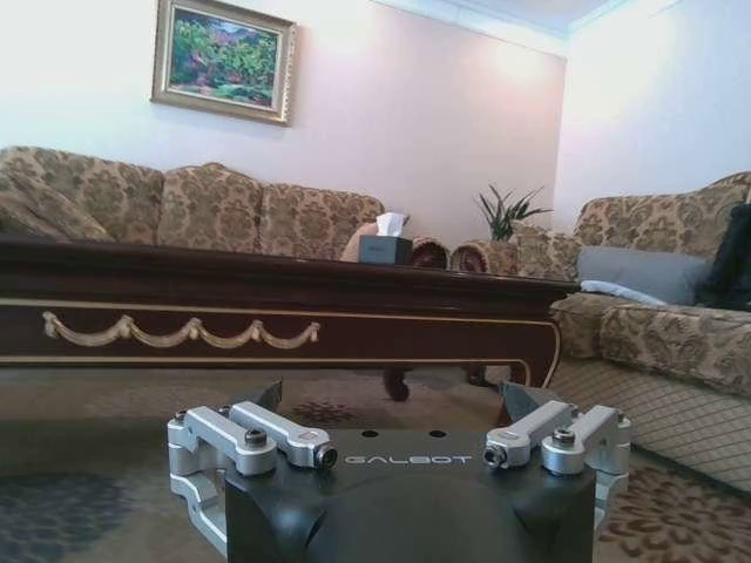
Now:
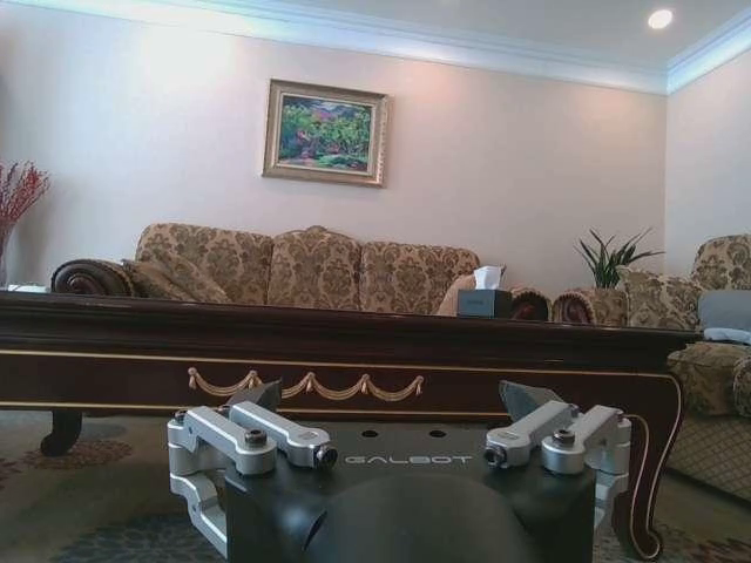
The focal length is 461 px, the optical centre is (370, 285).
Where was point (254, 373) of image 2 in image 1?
[129, 319]
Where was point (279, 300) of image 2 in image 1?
[171, 242]
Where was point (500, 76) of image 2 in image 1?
[414, 18]
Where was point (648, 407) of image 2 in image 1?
[530, 352]
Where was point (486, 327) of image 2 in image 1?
[385, 274]
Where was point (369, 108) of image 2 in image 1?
[274, 36]
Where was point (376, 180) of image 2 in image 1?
[280, 117]
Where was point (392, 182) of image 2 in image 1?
[298, 121]
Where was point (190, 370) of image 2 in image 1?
[46, 314]
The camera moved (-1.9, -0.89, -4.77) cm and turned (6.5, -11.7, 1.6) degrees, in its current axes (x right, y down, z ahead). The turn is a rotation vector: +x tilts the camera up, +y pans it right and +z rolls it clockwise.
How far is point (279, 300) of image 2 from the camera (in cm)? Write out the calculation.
In image 1: (171, 242)
Lens distortion: small
Corrected for the turn = (171, 242) rotated by (-6.5, 11.7, -1.6) degrees = (275, 300)
Parallax in x = 275 - 279 = -4 px, too small to triangulate
Depth by eye: about 262.9 cm
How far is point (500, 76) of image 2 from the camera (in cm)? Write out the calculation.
In image 1: (414, 18)
Lens distortion: small
Corrected for the turn = (414, 18) rotated by (-6.5, 11.7, -1.6) degrees = (500, 73)
Parallax in y = 73 - 76 = -3 px, too small to triangulate
Depth by eye: about 328.9 cm
